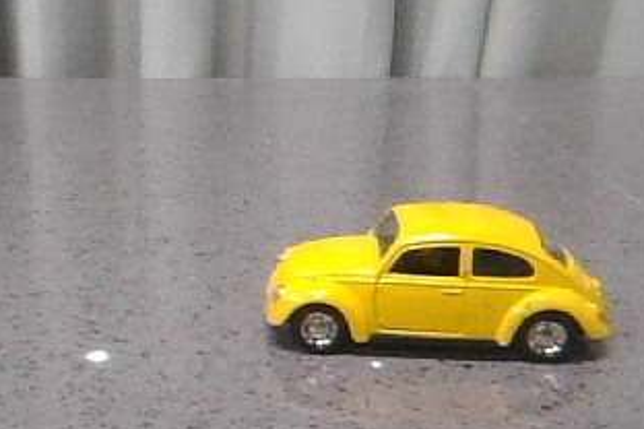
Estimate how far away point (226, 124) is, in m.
0.847
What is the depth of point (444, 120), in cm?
76.0
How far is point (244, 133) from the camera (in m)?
0.846
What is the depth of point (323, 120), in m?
0.764
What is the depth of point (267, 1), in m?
0.773
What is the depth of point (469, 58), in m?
0.747
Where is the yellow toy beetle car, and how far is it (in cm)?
(486, 273), 30.4 cm
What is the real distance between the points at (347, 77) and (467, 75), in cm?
8.9
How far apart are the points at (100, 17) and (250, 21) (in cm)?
12.2
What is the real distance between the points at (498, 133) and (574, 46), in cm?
9.6
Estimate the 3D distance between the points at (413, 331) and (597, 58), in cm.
60.0
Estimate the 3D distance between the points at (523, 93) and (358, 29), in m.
0.136
